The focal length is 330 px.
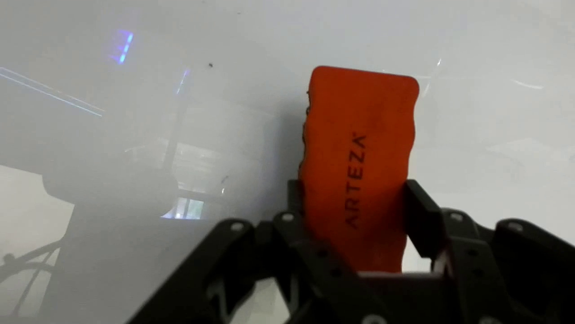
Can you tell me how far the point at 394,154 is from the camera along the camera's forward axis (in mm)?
157

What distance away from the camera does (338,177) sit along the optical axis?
0.509 ft

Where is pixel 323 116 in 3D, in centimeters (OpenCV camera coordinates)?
(1.5, -2.2, 15.5)

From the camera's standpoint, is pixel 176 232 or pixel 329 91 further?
pixel 176 232

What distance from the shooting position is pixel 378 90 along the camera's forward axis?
15.6cm

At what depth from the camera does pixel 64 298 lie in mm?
154

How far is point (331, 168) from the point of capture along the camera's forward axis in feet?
0.508

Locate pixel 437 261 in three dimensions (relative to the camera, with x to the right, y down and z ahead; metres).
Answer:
(0.051, 0.035, 0.116)

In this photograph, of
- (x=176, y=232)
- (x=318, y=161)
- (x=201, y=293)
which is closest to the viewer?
(x=201, y=293)

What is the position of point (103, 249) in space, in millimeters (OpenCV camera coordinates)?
(-93, 43, 163)

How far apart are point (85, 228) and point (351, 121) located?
0.459 ft

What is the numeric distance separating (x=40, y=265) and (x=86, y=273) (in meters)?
0.019

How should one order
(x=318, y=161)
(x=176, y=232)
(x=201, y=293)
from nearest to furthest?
1. (x=201, y=293)
2. (x=318, y=161)
3. (x=176, y=232)

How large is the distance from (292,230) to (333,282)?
0.034 meters

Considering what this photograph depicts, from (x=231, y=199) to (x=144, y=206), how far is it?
0.150 ft

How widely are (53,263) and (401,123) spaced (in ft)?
0.579

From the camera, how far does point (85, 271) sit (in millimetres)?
159

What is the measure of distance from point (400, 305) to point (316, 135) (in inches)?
3.42

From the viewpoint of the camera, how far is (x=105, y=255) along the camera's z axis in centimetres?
16.3

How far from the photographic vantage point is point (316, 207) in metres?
0.155

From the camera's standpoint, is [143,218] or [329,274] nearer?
[329,274]

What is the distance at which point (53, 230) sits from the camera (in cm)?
15.7

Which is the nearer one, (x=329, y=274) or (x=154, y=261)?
(x=329, y=274)
